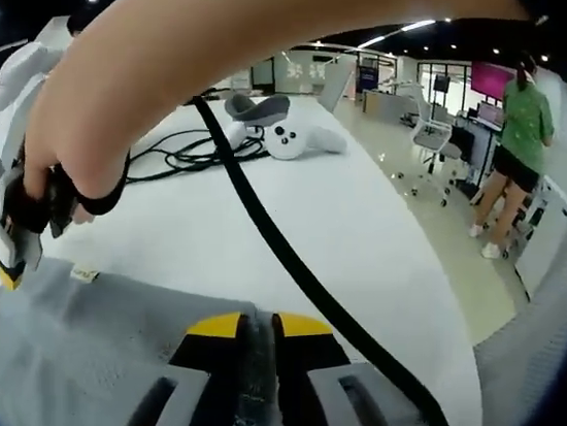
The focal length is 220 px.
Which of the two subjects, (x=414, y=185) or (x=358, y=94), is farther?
(x=358, y=94)

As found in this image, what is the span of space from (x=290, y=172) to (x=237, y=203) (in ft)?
0.324

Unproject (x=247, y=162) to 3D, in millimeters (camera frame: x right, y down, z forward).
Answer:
(-55, -79, 332)

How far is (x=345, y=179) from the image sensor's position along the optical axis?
0.938 ft

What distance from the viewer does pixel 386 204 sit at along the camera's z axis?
9.37 inches

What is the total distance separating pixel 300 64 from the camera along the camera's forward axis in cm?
534.1

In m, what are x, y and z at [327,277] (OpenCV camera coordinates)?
(0.033, 0.047, 0.154)

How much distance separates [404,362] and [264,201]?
202 mm

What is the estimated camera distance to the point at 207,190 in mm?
261

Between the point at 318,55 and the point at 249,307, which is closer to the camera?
the point at 249,307

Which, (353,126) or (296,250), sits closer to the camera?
(296,250)

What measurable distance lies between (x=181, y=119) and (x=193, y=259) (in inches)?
30.28

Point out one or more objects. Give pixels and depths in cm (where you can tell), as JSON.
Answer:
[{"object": "white headset", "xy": [291, 139], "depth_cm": 32.6}, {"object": "grey towel", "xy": [79, 361]}, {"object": "black strap", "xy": [296, 268]}, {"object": "white table", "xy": [358, 232], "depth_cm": 19.6}, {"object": "small label", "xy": [85, 273]}]

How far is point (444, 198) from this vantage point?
6.280 ft

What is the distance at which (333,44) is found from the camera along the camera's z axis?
5137mm

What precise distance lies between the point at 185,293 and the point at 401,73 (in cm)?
757.3

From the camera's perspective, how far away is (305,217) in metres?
0.216

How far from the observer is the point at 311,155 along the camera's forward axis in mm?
359
